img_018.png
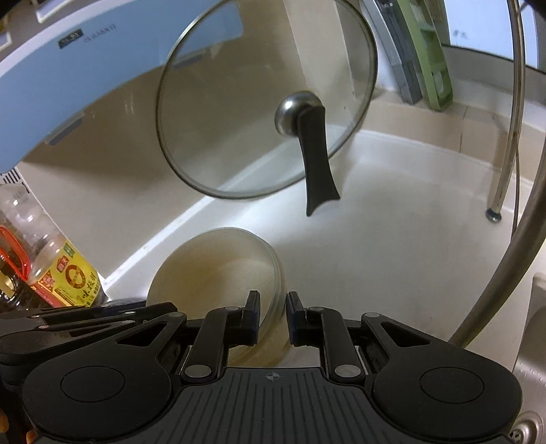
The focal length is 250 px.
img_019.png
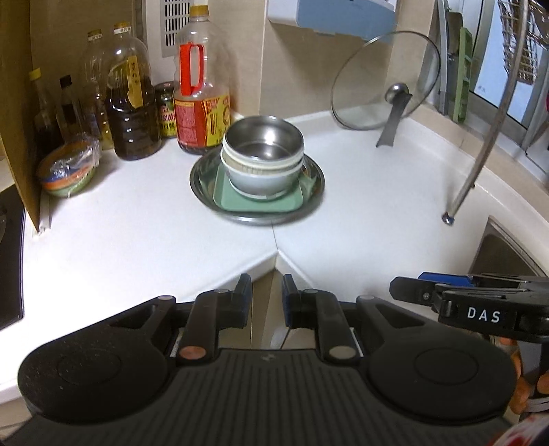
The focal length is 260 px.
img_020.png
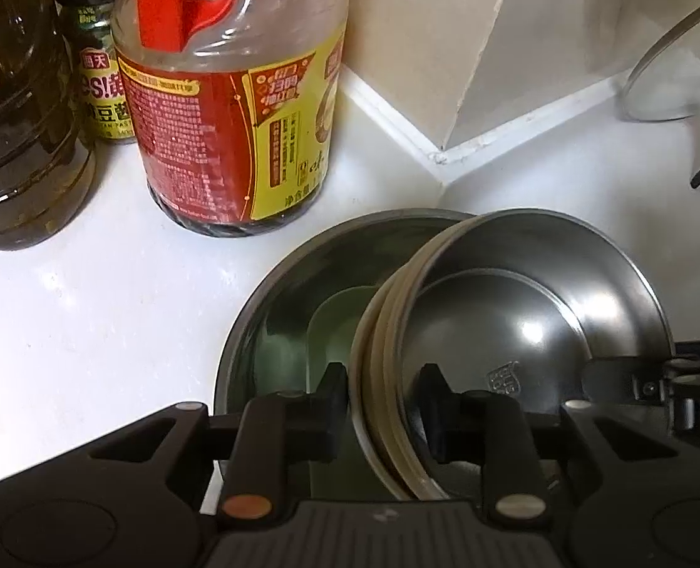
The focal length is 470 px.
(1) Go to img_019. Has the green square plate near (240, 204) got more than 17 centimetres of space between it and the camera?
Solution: Yes.
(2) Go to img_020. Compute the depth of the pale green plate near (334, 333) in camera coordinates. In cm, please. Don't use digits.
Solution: Twenty-three centimetres.
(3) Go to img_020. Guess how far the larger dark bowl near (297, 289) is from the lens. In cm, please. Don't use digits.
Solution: Twenty-two centimetres.
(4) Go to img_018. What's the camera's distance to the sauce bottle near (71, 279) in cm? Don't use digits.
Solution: Thirty centimetres.
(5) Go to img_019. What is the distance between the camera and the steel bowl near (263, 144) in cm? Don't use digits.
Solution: Thirty-nine centimetres.
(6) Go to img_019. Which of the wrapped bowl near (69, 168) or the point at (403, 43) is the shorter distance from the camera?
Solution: The wrapped bowl near (69, 168).
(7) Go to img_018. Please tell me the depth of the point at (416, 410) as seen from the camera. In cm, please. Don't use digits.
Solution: Four centimetres.
